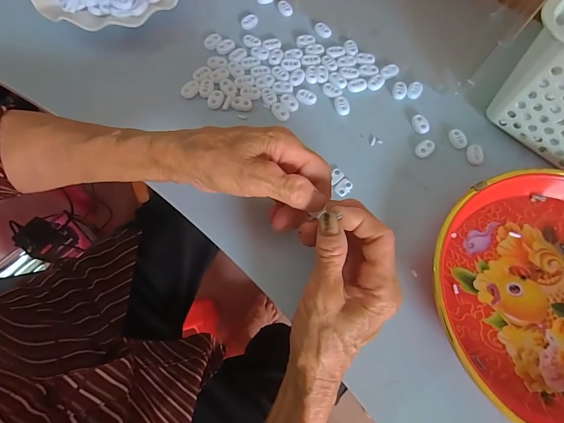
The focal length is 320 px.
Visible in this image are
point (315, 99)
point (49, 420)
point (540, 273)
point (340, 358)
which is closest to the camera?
point (340, 358)

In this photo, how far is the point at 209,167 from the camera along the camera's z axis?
0.720 feet

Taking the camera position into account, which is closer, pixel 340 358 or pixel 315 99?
pixel 340 358

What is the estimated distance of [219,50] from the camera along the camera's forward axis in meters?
0.37

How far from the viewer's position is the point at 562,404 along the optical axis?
9.73 inches

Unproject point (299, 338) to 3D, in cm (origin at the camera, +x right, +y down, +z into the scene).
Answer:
(1.1, 8.6, 21.7)

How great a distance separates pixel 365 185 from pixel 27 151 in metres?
0.29

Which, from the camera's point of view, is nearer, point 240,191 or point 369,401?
point 240,191

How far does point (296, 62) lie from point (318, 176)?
180 millimetres

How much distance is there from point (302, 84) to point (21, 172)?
275 millimetres

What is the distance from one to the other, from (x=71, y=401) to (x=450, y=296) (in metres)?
0.33

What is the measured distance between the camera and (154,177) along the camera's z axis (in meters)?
0.25

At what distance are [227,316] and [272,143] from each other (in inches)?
32.37

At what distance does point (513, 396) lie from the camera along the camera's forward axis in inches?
9.75

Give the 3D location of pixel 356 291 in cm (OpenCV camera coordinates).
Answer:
(5.1, 5.5, 22.3)

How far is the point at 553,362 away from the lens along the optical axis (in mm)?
258

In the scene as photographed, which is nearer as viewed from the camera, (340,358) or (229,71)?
(340,358)

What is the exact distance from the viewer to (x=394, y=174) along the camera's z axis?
0.32 metres

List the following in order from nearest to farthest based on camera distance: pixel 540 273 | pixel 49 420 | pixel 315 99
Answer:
pixel 49 420, pixel 540 273, pixel 315 99

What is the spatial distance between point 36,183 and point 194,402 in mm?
294

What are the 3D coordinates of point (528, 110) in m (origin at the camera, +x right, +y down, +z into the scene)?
(0.228, -0.094, 0.299)

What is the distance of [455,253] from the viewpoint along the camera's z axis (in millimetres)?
291

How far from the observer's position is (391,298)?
216 millimetres
